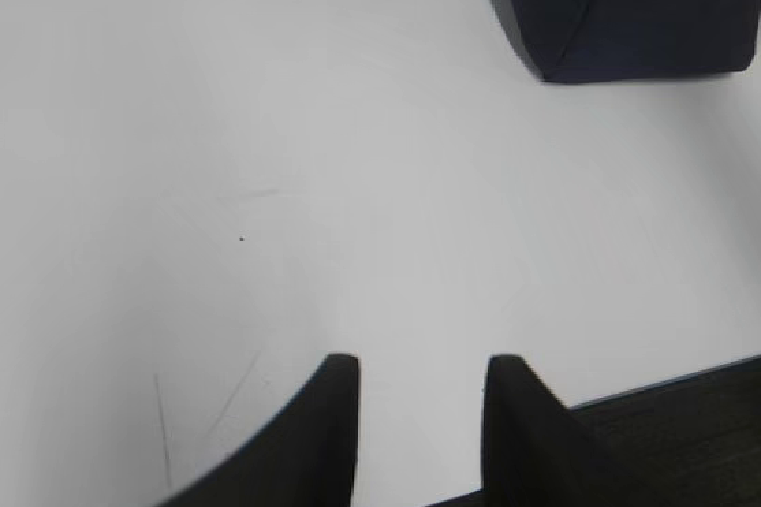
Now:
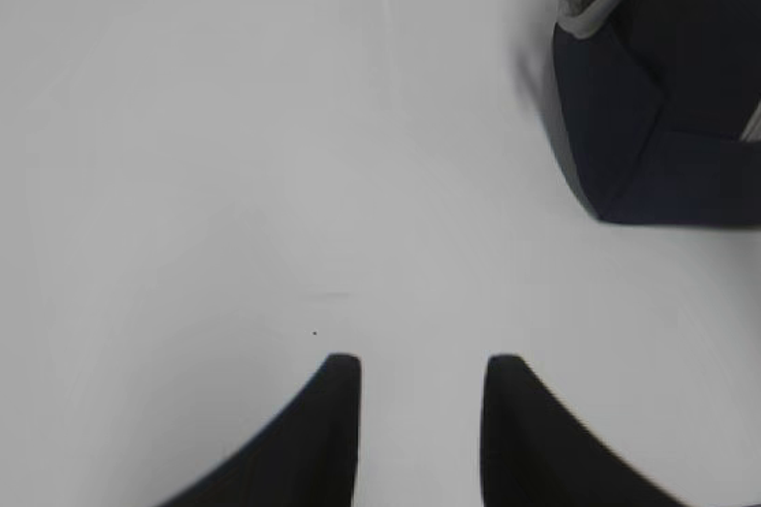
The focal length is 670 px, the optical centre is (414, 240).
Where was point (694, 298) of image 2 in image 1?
[644, 162]
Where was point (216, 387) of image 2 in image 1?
[142, 309]
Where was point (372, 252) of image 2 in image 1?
[297, 139]
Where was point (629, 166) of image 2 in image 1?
[575, 19]
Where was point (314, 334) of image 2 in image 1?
[242, 239]
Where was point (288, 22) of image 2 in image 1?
out of view
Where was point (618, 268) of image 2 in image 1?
[565, 135]
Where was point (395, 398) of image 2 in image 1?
[338, 301]
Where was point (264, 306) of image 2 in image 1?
[183, 213]
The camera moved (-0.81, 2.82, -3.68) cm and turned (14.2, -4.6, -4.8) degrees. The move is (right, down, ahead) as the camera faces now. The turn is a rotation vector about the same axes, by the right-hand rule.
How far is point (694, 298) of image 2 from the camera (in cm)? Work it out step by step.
In image 1: (644, 162)
Lens distortion: small
With the camera's turn undone = (644, 162) rotated by (-14.2, 4.6, 4.8) degrees = (707, 352)
Parallax in y = 352 - 298 = 54 px
Pixels from centre = 352 - 240 = 112 px
Depth = (focal length * move down - pixels from centre * move ahead) / parallax = (670 * 2.82 - 112 * (-3.68)) / 54 = (1889.4 - (-412.16)) / 54 = 2301.56 / 54 = 42.6 cm
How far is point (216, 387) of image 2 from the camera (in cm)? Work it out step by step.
In image 1: (142, 309)
Lens distortion: small
With the camera's turn undone = (142, 309) rotated by (-14.2, 4.6, 4.8) degrees = (178, 458)
Parallax in y = 458 - 387 = 71 px
Pixels from centre = 458 - 240 = 218 px
Depth = (focal length * move down - pixels from centre * move ahead) / parallax = (670 * 2.82 - 218 * (-3.68)) / 71 = (1889.4 - (-802.24)) / 71 = 2691.64 / 71 = 37.9 cm
